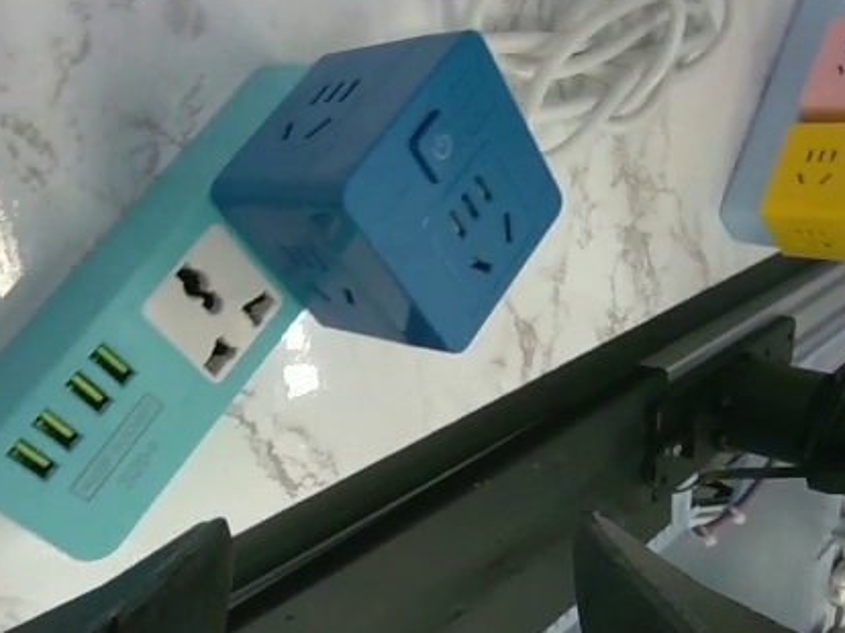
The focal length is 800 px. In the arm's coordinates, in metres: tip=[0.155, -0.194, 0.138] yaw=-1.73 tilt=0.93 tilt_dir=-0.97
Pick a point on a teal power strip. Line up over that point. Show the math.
Teal power strip: at (76, 427)
Going straight down, the gripper lands at: (142, 423)
Error right in the picture: about -0.018 m
Error up in the picture: about 0.003 m
Picture right, in the arm's axes = (cos(yaw), sin(yaw)) = (cos(-1.73), sin(-1.73)) = (-0.159, -0.987)
Picture up, in the arm's axes = (-sin(yaw), cos(yaw)) = (0.987, -0.159)
Move = error right * picture right + error up * picture up = -0.018 * (-0.159, -0.987) + 0.003 * (0.987, -0.159) = (0.006, 0.017) m
Target = tip + move = (0.155, -0.194) + (0.006, 0.017) = (0.161, -0.177) m
Distance to move = sqrt(0.006^2 + 0.017^2) = 0.018 m
Lined up already (within 0.02 m)? 0.018 < 0.02, so yes
